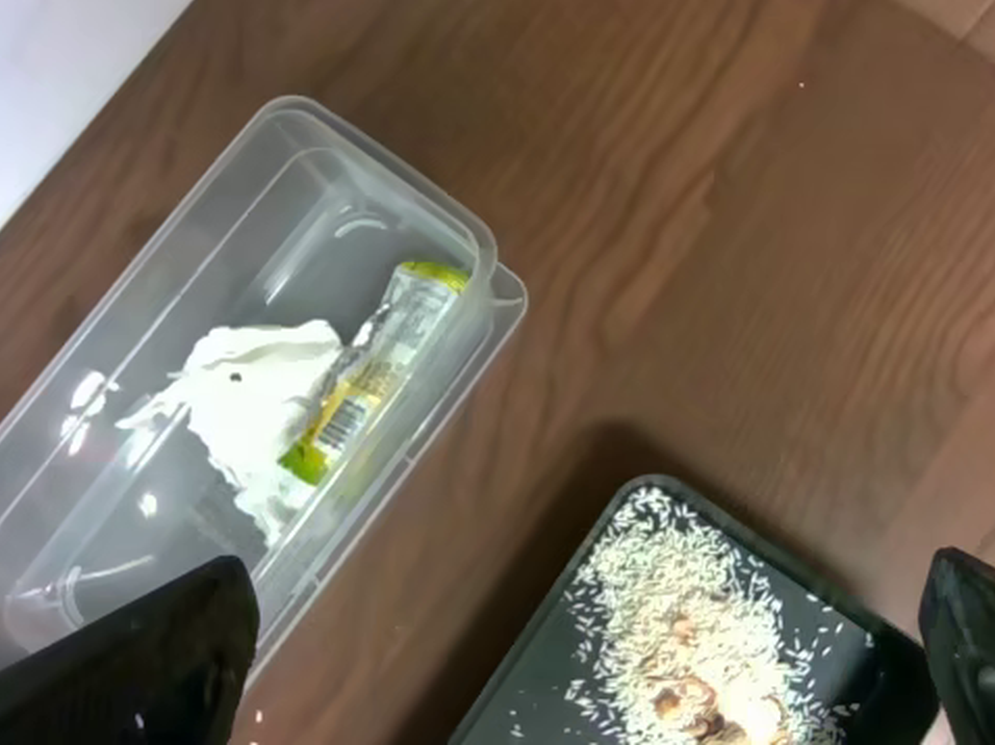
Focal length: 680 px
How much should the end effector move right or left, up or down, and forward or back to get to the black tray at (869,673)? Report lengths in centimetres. right: 15.8 / down: 22.9 / forward: 19.0
